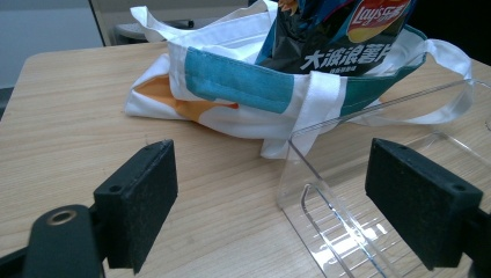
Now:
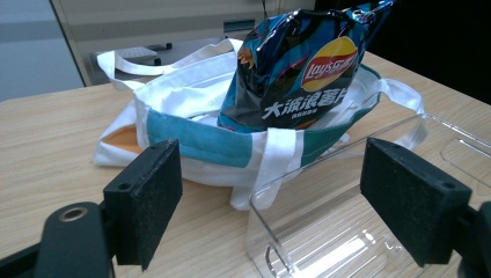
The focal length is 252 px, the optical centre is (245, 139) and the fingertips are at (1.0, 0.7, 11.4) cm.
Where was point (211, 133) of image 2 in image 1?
[251, 73]
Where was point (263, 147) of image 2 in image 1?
[304, 91]
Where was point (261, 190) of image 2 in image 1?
[301, 132]
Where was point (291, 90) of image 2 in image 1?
[335, 37]
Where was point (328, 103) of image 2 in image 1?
[368, 61]
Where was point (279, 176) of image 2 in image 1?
[319, 122]
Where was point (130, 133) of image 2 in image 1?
[161, 85]
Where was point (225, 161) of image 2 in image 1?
[263, 105]
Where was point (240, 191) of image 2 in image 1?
[272, 143]
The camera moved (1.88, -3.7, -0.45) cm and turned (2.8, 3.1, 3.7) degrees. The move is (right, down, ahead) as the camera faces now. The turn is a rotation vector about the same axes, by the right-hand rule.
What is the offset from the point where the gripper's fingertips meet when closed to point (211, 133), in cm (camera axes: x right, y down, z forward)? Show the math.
In image 1: (251, 73)
Lens distortion: small
Without the rotation = (251, 73) rotated by (-2.8, -3.1, -3.7) degrees = (234, 86)
Shift in y = 86 - 133 = -47 px
Pixels from centre = 86 - 139 = -53 px
Depth = (focal length * move down - pixels from centre * move ahead) / shift = (252 * (-3.7) - (-53) * (-0.45)) / (-47) = (-932.4 - 23.85) / (-47) = -956.25 / (-47) = 20.3 cm
Right of the camera = (x - centre x) * depth / focal length = (211 - 245) * 20.3 / 252 = -2.7 cm
Down from the camera = (y - centre y) * depth / focal length = (133 - 139) * 20.3 / 252 = -0.5 cm
From the fingertips = (right, down, depth) - fingertips = (-2.7, -0.5, 20.3) - (1.0, 0.7, 11.4) = (-3.7, -1.2, 8.9) cm
Between the fingers? no
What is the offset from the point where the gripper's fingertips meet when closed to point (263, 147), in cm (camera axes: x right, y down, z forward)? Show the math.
In image 1: (304, 91)
Lens distortion: small
Without the rotation = (304, 91) rotated by (-2.8, -3.1, -3.7) degrees = (287, 101)
Shift in y = 101 - 147 = -46 px
Pixels from centre = 101 - 139 = -38 px
Depth = (focal length * move down - pixels from centre * move ahead) / shift = (252 * (-3.7) - (-38) * (-0.45)) / (-46) = (-932.4 - 17.1) / (-46) = -949.5 / (-46) = 20.6 cm
Right of the camera = (x - centre x) * depth / focal length = (263 - 245) * 20.6 / 252 = 1.5 cm
Down from the camera = (y - centre y) * depth / focal length = (147 - 139) * 20.6 / 252 = 0.7 cm
From the fingertips = (right, down, depth) - fingertips = (1.5, 0.7, 20.6) - (1.0, 0.7, 11.4) = (0.5, 0.0, 9.2) cm
Between the fingers? no
